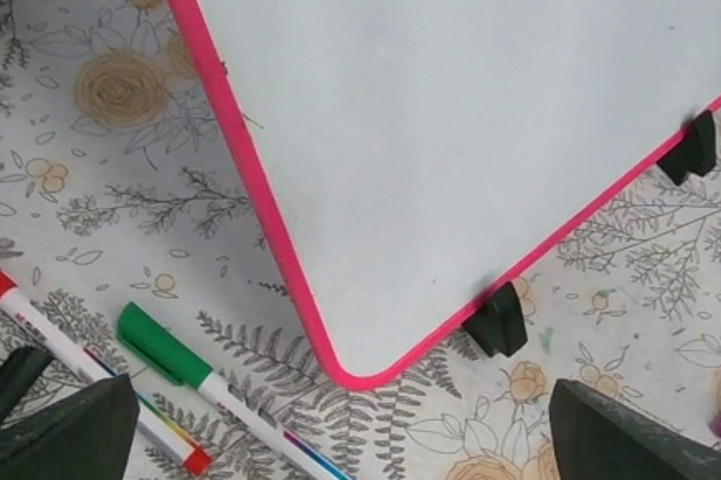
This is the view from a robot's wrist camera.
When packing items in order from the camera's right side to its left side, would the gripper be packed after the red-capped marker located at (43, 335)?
No.

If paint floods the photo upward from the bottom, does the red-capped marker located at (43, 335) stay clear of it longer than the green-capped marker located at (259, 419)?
Yes.

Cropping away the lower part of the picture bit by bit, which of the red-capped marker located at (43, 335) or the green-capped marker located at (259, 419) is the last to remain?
The red-capped marker.

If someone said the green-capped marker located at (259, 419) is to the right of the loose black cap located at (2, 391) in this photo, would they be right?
Yes.

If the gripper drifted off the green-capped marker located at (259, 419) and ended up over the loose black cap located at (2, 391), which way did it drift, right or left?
Left.

